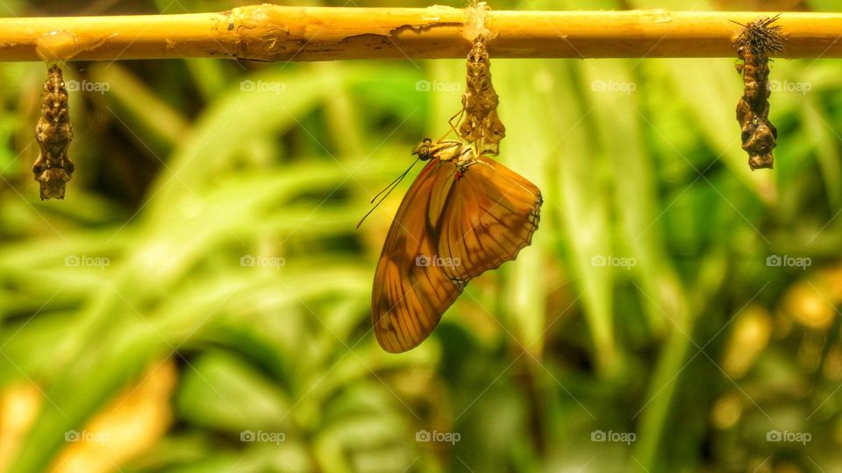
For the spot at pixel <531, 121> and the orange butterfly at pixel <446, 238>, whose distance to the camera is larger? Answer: the spot at pixel <531, 121>
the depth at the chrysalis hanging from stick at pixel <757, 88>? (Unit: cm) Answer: approximately 24.5 cm
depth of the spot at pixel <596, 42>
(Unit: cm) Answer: approximately 23.3 cm
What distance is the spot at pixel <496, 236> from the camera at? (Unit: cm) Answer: approximately 25.7 cm
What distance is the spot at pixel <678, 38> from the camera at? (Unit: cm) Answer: approximately 23.5 cm
